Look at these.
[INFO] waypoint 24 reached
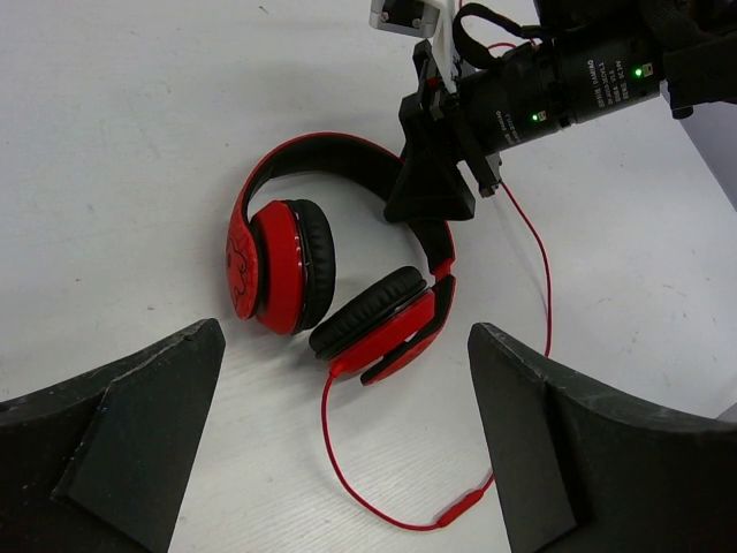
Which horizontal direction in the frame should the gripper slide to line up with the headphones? left
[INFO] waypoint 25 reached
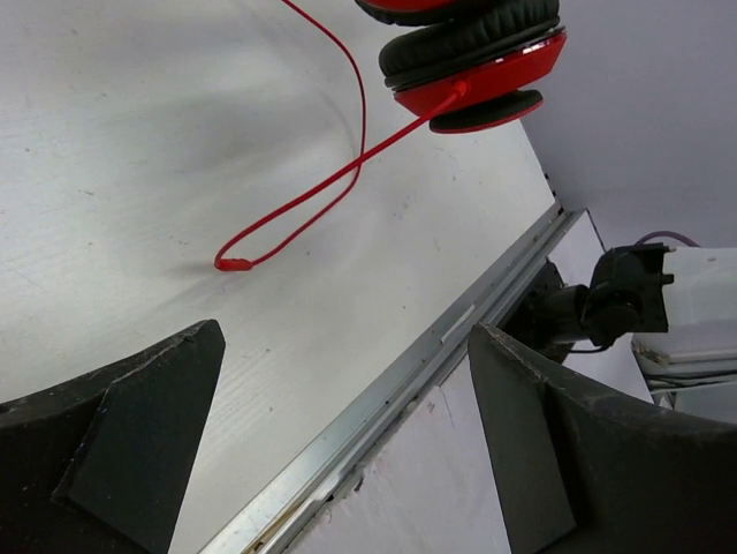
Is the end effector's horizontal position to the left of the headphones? yes
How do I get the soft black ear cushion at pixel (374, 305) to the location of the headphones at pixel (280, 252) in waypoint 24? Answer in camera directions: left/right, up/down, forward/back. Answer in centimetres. left 5.4; up 3.1; back 1.0
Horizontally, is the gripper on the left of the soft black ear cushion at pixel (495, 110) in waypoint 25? yes
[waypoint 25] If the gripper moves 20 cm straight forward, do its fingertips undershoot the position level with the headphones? no
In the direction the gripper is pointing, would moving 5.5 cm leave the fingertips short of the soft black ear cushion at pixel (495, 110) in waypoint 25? yes
